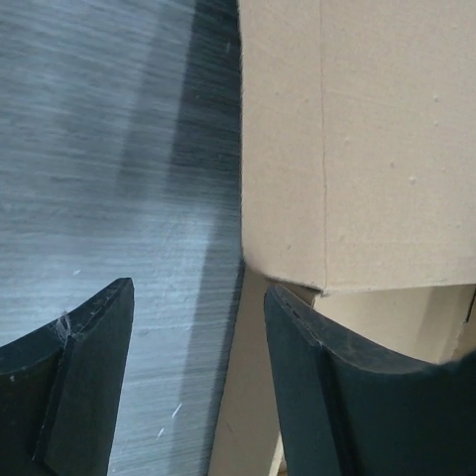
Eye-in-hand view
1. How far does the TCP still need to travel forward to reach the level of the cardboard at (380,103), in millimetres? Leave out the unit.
101
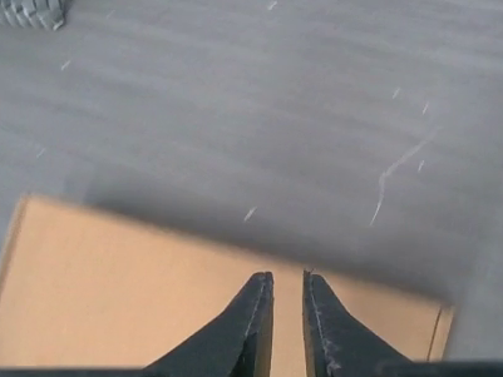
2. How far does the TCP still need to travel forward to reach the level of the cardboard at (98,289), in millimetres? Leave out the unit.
64
